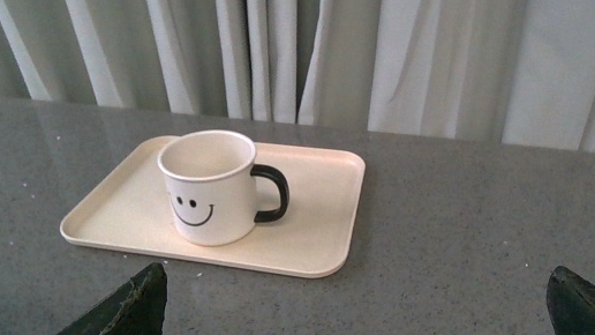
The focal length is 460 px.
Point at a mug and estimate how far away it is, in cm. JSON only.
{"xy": [228, 203], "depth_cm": 42.7}
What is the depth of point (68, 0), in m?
0.647
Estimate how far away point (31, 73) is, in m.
0.740
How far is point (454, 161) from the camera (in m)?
0.604
